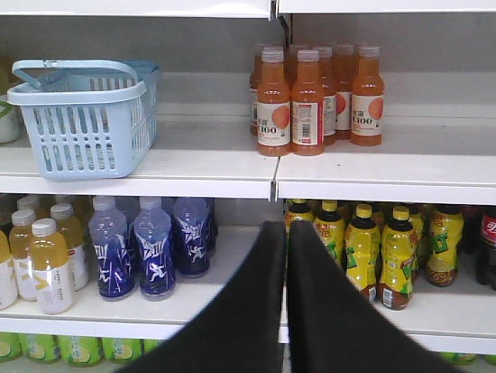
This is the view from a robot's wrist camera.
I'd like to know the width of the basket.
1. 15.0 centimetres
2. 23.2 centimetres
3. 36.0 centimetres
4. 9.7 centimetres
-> 2
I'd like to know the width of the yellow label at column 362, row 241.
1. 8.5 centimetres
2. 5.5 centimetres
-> 2
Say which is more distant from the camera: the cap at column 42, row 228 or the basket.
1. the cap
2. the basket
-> 1
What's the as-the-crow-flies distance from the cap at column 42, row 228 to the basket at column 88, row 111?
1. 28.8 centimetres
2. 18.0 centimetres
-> 1
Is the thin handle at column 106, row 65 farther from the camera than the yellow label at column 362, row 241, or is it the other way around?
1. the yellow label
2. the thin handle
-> 1
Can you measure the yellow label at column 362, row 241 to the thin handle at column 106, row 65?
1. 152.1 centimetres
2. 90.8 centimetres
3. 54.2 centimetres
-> 3
